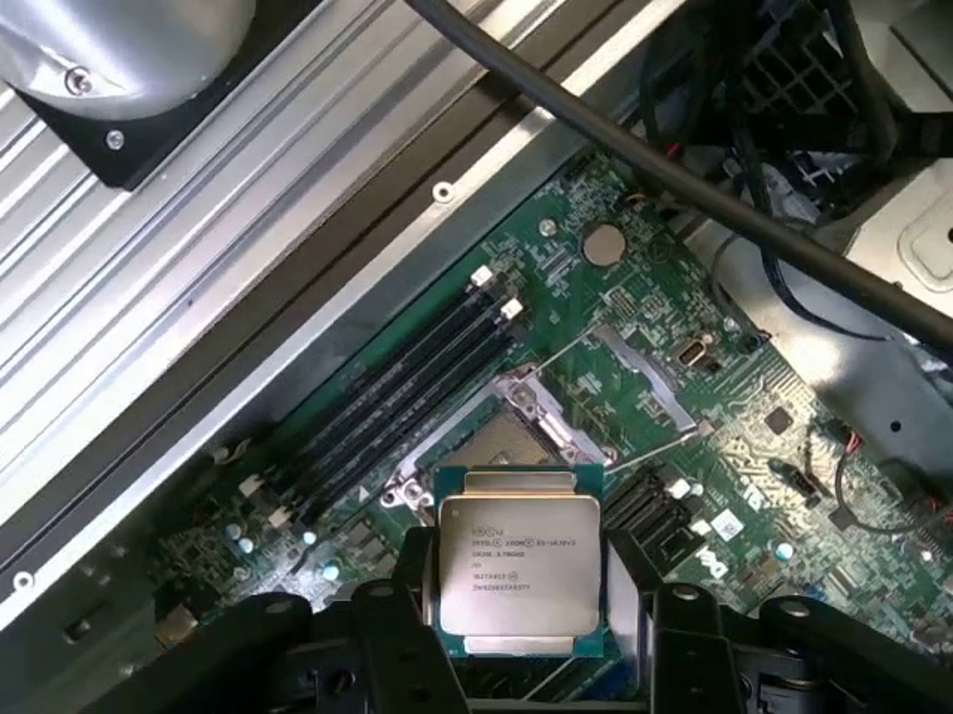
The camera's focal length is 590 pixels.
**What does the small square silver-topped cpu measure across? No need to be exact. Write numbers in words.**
Thirty-seven millimetres

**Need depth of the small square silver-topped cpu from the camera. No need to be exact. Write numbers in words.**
One hundred thirty-six millimetres

